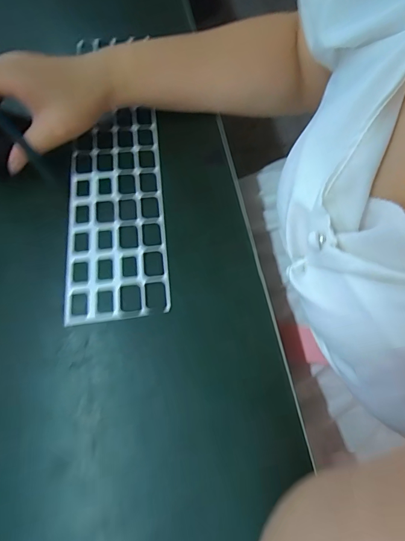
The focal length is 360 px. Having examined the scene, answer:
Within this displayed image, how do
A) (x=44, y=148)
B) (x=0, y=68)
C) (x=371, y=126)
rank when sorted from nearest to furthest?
(x=371, y=126) < (x=0, y=68) < (x=44, y=148)

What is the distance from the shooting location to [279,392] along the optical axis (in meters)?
0.244

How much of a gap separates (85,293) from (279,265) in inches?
7.32

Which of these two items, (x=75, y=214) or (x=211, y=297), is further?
(x=75, y=214)

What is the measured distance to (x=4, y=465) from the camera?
236mm

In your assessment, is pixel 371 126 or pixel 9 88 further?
pixel 9 88

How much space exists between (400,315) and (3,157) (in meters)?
0.302

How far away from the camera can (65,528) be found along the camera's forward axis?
0.720ft

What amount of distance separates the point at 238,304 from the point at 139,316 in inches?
2.93

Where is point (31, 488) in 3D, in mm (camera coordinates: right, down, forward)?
(-101, 129, 228)

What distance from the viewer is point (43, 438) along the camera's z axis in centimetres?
24.2

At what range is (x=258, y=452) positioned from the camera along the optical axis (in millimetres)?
225

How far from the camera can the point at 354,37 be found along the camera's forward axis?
0.199 m

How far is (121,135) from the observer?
1.125 feet

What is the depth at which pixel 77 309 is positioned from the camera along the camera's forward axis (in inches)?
10.73

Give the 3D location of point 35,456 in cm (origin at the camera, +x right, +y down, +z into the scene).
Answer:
(-10.3, 11.5, 23.7)

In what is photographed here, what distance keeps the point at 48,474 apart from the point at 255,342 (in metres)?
0.153

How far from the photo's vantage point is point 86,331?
267mm

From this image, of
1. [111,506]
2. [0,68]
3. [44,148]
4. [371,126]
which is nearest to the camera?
[371,126]

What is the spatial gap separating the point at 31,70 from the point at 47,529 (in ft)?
0.996

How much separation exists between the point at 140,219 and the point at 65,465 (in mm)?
180

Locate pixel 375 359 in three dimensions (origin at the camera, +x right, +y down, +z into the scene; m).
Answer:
(0.085, 0.043, 0.174)

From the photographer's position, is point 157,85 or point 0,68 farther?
point 157,85
